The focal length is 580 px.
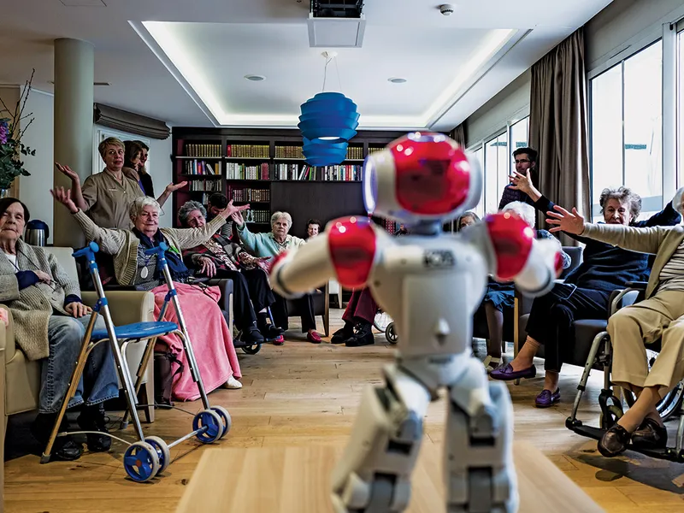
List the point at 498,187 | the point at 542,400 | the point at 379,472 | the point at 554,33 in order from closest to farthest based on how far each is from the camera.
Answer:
the point at 379,472
the point at 542,400
the point at 554,33
the point at 498,187

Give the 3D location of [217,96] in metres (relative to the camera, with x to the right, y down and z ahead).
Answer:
(-1.46, -1.88, 6.79)

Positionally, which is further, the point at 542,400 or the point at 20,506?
the point at 542,400

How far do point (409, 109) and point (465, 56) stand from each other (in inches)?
81.6

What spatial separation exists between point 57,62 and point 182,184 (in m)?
1.55

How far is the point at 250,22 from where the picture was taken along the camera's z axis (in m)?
4.09

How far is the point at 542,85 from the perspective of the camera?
197 inches

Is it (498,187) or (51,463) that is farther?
(498,187)

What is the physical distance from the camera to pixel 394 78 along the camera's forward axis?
5.98 metres

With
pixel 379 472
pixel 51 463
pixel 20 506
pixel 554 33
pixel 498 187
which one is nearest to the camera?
pixel 379 472

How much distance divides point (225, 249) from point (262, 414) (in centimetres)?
200

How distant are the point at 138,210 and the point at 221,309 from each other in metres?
0.90

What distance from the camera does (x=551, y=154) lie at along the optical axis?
488 centimetres

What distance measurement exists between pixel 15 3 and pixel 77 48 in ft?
2.27

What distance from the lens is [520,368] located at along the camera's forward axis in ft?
10.3

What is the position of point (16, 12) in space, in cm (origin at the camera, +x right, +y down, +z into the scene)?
(-218, -164, 388)

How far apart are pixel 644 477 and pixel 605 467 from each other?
0.13 metres

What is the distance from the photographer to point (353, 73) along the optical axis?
5785 millimetres

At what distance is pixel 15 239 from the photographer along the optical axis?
2.45 m

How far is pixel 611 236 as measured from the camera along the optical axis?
241 cm

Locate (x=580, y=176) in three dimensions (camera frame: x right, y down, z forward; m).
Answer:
(1.80, -0.61, 4.39)

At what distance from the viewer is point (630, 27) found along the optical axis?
382 centimetres

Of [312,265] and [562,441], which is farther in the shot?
[562,441]
